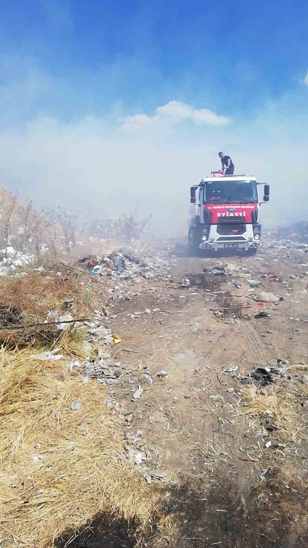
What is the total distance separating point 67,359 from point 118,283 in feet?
13.8

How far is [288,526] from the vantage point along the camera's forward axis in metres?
1.86

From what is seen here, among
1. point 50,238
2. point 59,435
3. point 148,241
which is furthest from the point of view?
point 148,241

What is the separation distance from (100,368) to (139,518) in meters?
1.89

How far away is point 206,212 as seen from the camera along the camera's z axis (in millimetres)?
10359

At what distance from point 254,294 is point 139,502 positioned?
5.25 m

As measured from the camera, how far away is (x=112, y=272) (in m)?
8.41

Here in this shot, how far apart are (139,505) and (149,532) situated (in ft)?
0.59

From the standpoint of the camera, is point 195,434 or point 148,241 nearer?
point 195,434

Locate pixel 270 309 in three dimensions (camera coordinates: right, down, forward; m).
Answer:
(2.39, 0.72, 5.64)

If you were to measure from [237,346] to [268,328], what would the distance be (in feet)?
2.94

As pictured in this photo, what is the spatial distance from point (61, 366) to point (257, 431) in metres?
2.32

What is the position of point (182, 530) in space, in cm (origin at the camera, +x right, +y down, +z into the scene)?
(20, 175, 188)

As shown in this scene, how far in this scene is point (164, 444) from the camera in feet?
8.41

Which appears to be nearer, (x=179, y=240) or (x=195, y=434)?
(x=195, y=434)

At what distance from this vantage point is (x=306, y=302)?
19.4 ft

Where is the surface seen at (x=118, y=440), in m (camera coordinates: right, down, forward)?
(-0.34, 1.56, 2.59)

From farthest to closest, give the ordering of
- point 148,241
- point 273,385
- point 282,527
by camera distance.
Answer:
point 148,241
point 273,385
point 282,527

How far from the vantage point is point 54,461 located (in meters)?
2.30

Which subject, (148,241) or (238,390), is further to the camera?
(148,241)

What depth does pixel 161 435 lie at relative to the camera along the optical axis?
105 inches

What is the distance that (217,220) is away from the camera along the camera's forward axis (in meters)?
10.4

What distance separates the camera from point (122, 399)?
124 inches
